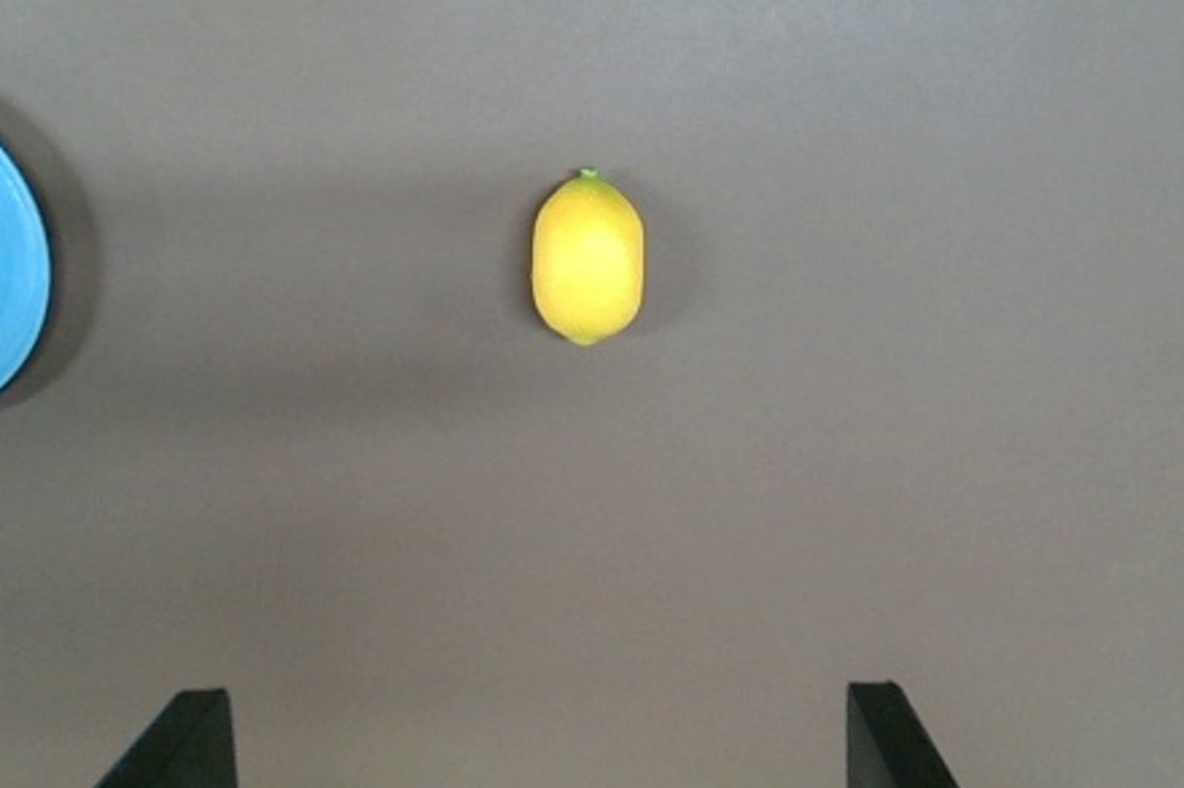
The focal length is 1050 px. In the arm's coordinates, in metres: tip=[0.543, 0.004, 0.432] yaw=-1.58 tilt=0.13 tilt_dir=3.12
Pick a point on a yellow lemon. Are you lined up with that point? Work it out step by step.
Yellow lemon: at (590, 224)
Going straight down, the gripper lands at: (584, 262)
Error right in the picture ≈ 0.004 m
Error up in the picture ≈ 0.018 m
Picture right, in the arm's axes = (cos(yaw), sin(yaw)) = (cos(-1.58), sin(-1.58)) = (-0.009, -1.000)
Picture up, in the arm's axes = (-sin(yaw), cos(yaw)) = (1.000, -0.009)
Move = error right × picture right + error up × picture up = 0.004 × (-0.009, -1.000) + 0.018 × (1.000, -0.009) = (0.018, -0.004) m
New position = tip + move = (0.543, 0.004) + (0.018, -0.004) = (0.561, 0.000) m
Distance to move = √(0.018² + (-0.004)²) = 0.018 m
Lined up (within 0.02 m)? 0.018 < 0.02, so yes
